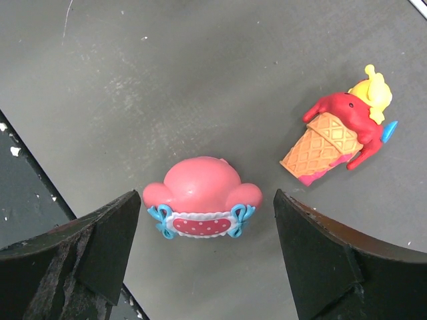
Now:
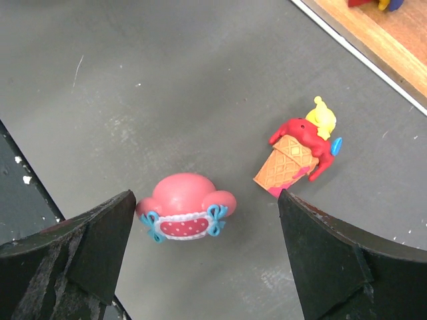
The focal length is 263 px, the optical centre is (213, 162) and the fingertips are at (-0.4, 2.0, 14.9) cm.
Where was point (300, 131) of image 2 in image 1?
[347, 111]
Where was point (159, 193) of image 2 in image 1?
[172, 183]
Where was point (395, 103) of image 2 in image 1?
out of view
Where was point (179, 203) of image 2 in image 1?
[196, 197]
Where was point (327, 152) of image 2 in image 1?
[377, 138]
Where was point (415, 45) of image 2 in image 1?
out of view
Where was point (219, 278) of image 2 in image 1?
[234, 267]
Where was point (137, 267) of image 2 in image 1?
[144, 253]
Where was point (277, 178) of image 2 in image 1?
[311, 164]
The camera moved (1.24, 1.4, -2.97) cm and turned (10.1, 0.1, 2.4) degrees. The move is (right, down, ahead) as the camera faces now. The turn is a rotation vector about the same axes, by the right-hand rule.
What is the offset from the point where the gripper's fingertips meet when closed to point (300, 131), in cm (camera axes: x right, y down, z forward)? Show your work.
In image 1: (347, 111)
Lens distortion: small
With the camera's turn undone = (347, 111) rotated by (-10.1, -0.1, -2.4) degrees = (343, 153)
Disparity in x = 343 − 300 = 43 px
Pixels from centre = 343 − 213 = 130 px
Depth = (focal length × move right − pixels from centre × move ahead) / disparity = (263 × 1.24 − 130 × (-2.97)) / 43 = (326.12 − (-386.1)) / 43 = 712.22 / 43 = 16.6 cm
Right of the camera = (x − centre x) × depth / focal length = (300 − 213) × 16.6 / 263 = 5.5 cm
Down from the camera = (y − centre y) × depth / focal length = (131 − 162) × 16.6 / 263 = -2.0 cm
From the fingertips = (right, down, depth) − fingertips = (5.5, -2.0, 16.6) − (-0.4, 2.0, 14.9) = (5.9, -4.0, 1.7) cm
Would closing now pinch that exact spot? no
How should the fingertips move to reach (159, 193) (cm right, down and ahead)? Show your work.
In image 1: (172, 183)
Lens distortion: small
With the camera's turn undone = (172, 183) rotated by (-10.1, -0.1, -2.4) degrees = (172, 233)
Disparity in y = 233 − 193 = 40 px
Pixels from centre = 233 − 162 = 71 px
Depth = (focal length × move down − pixels from centre × move ahead) / disparity = (263 × 1.4 − 71 × (-2.97)) / 40 = (368.2 − (-210.87)) / 40 = 579.07 / 40 = 14.5 cm
Right of the camera = (x − centre x) × depth / focal length = (159 − 213) × 14.5 / 263 = -3.0 cm
Down from the camera = (y − centre y) × depth / focal length = (193 − 162) × 14.5 / 263 = 1.7 cm
From the fingertips = (right, down, depth) − fingertips = (-3.0, 1.7, 14.5) − (-0.4, 2.0, 14.9) = (-2.6, -0.3, -0.4) cm
Would closing now pinch that exact spot? maybe
